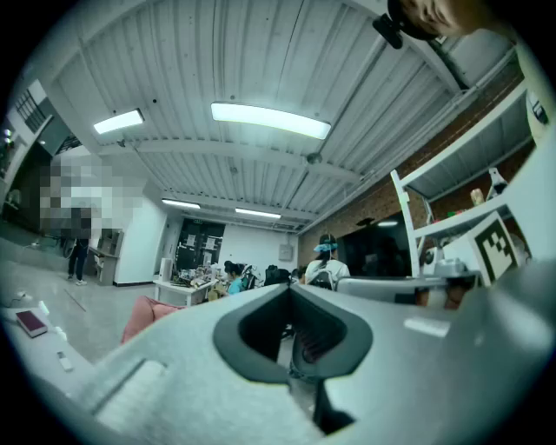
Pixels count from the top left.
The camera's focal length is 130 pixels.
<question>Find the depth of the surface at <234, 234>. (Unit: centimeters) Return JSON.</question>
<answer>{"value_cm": 462}</answer>
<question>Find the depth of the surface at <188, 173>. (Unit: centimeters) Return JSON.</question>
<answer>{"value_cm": 259}</answer>
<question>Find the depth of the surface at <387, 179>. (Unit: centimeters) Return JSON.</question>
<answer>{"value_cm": 182}</answer>
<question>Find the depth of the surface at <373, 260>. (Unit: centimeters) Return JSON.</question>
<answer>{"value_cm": 143}</answer>
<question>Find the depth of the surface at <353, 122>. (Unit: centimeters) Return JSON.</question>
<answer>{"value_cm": 143}</answer>
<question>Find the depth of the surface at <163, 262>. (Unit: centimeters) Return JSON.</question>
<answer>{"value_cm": 139}</answer>
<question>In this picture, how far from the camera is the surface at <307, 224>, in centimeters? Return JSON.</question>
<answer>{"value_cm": 464}</answer>
